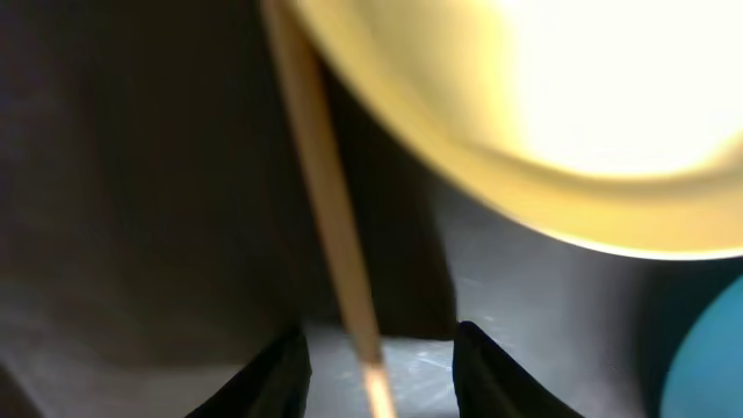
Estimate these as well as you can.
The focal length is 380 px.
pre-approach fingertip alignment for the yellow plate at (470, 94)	right by 20 mm, up by 60 mm
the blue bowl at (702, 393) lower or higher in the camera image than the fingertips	lower
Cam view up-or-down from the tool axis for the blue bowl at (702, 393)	down
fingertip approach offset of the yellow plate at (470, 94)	8 mm
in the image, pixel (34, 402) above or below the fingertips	below
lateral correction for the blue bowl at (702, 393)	right by 85 mm
